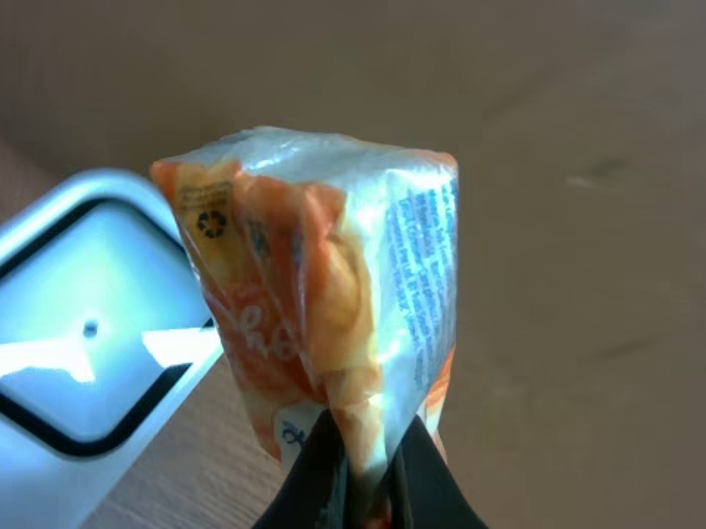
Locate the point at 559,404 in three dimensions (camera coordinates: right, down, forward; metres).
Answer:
(0.123, 0.084, 0.276)

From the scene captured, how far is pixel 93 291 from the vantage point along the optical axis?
0.585 ft

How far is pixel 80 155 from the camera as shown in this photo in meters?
0.268

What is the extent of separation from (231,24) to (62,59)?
0.317 feet

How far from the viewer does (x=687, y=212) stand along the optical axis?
0.178 meters

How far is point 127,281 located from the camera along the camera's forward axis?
0.607 feet

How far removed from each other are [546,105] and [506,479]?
0.284 metres

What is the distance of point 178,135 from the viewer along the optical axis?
24.0 cm

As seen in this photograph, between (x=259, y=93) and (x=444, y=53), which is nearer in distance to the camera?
(x=444, y=53)

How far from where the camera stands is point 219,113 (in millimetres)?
225

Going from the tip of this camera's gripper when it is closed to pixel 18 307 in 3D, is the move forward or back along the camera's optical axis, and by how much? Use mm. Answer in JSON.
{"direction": "forward", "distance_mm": 70}

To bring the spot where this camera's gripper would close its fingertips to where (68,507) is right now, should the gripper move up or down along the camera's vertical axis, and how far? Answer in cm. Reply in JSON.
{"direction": "down", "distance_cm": 4.7}

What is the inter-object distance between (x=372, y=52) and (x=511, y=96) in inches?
2.21

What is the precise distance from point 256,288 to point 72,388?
0.121 meters

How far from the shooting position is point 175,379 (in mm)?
185

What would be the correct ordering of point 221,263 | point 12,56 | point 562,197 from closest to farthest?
1. point 221,263
2. point 562,197
3. point 12,56

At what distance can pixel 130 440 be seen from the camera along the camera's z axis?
6.76 inches

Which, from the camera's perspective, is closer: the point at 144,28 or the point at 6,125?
the point at 144,28

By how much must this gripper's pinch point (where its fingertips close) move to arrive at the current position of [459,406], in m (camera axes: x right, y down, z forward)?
(0.063, 0.058, 0.211)

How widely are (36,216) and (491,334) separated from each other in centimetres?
21.2

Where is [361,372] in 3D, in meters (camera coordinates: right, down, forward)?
(0.001, 0.017, 0.073)

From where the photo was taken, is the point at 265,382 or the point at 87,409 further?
the point at 87,409

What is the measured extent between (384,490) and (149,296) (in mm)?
141

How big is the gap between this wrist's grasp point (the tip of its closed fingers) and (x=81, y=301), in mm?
132

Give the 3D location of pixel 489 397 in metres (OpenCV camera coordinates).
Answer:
(0.085, 0.083, 0.292)

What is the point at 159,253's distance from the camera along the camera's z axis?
19.2cm

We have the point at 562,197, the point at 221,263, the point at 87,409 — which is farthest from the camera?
the point at 562,197
